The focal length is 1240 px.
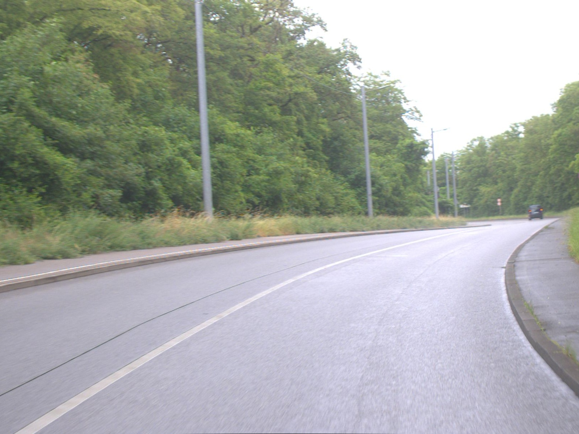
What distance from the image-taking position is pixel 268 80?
7342 centimetres

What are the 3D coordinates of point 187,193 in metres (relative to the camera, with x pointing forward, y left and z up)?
(48.28, 3.97, 0.90)

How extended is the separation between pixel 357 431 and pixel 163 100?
46.9 metres

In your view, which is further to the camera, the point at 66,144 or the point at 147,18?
the point at 147,18

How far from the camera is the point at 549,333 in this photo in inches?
522

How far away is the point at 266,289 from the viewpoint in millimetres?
19929

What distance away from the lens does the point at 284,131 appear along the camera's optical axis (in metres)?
73.4

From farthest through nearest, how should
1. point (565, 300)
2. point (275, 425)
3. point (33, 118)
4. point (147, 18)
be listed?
point (147, 18)
point (33, 118)
point (565, 300)
point (275, 425)

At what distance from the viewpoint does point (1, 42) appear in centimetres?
3699

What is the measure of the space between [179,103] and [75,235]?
2610cm

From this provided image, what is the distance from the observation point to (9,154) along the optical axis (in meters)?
32.7

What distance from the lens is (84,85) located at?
131 feet

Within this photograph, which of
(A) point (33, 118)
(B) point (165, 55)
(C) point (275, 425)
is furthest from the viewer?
(B) point (165, 55)

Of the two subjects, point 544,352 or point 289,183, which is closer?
point 544,352

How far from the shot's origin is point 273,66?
2921 inches

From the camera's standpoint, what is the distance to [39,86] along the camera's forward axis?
33440mm

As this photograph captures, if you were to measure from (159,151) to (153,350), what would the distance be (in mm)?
34127

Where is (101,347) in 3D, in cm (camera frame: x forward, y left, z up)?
(1236, 188, -129)

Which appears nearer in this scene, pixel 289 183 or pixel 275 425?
pixel 275 425

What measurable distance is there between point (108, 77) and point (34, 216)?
14.4 metres

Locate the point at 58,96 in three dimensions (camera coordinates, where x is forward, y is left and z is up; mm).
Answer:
(35122, 6560, 3414)

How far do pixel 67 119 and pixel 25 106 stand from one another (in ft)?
4.74

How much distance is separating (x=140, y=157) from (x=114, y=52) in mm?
6896
